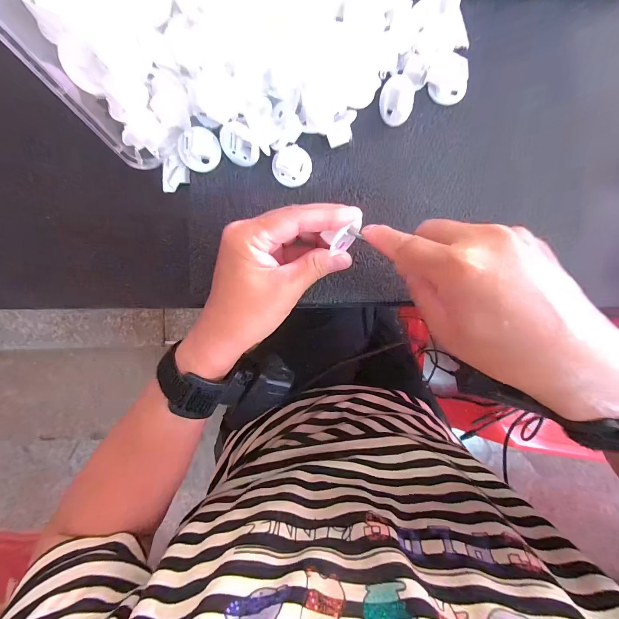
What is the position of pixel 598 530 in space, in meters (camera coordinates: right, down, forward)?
(0.394, 0.301, 0.407)

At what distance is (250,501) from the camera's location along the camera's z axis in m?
0.234

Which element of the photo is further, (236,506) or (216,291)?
(236,506)

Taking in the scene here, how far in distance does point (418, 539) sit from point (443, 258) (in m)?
0.188

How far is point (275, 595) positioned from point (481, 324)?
0.190 m

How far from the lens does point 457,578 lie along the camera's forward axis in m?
0.179

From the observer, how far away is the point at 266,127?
0.241 metres

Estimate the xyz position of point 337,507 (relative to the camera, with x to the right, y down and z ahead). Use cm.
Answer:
(2.2, 15.1, 22.8)

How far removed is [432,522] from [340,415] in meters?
0.138

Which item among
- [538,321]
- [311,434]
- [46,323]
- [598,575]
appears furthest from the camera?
[46,323]

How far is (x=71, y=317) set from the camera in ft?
3.286

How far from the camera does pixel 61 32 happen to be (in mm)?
185

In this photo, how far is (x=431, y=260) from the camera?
16.7 centimetres

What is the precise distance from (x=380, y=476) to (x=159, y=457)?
0.181 m

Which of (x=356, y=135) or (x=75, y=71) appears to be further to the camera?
(x=356, y=135)

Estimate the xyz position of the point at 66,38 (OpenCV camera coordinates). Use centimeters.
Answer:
(-15.2, -16.9, 18.7)

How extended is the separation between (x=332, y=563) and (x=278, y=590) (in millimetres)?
35

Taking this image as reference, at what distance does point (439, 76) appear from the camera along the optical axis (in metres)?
0.251

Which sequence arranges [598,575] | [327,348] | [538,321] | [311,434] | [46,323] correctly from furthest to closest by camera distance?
[46,323], [327,348], [311,434], [598,575], [538,321]

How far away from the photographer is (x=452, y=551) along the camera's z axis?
7.58 inches

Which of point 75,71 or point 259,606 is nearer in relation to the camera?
point 259,606

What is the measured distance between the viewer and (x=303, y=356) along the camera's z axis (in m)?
0.382
